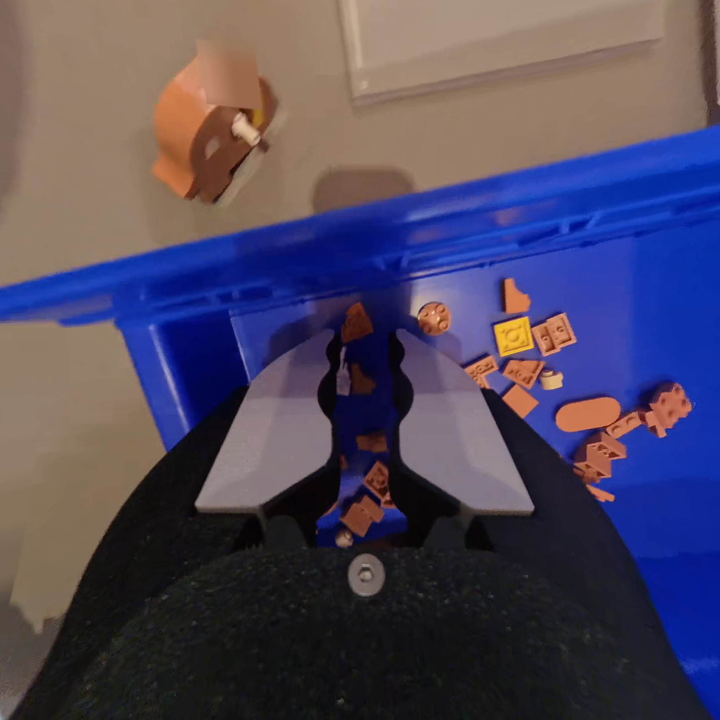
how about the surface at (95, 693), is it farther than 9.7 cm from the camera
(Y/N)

N

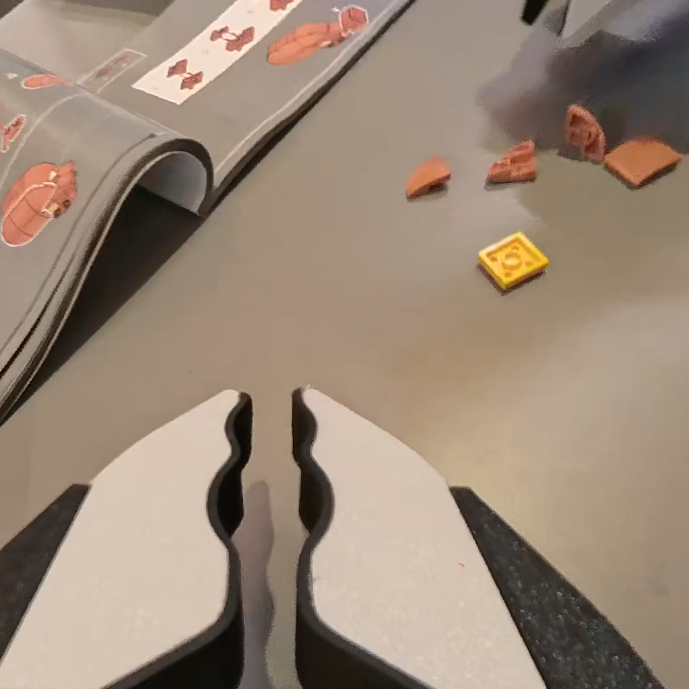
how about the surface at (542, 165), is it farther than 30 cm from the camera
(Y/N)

N

